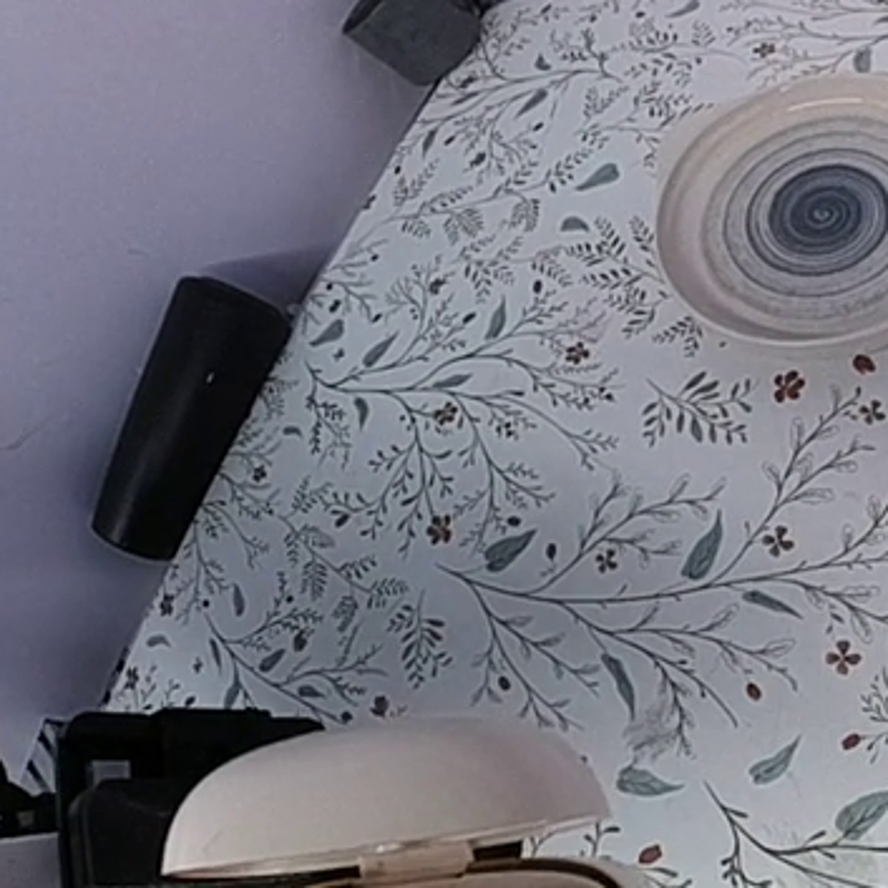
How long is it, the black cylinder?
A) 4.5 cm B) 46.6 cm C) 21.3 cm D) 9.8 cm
C)
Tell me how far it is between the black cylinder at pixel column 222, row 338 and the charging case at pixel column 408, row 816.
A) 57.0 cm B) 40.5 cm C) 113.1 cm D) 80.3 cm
A)
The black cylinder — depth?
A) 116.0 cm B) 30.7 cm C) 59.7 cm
C)
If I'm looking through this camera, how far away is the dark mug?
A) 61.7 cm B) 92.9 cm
A)
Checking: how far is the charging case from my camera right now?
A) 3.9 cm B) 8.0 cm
B)
